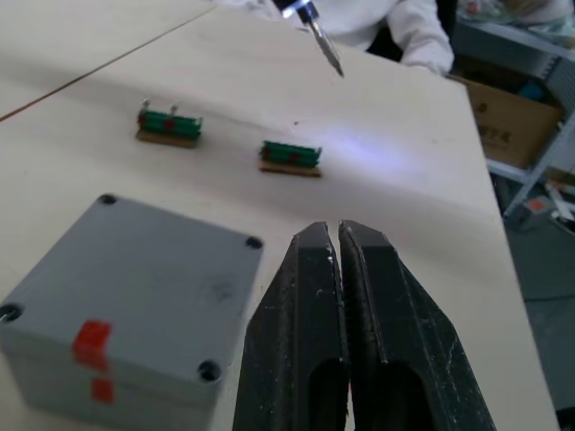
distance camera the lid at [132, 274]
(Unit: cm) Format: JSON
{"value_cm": 15.2}
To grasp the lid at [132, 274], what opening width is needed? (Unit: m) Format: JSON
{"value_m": 0.076}
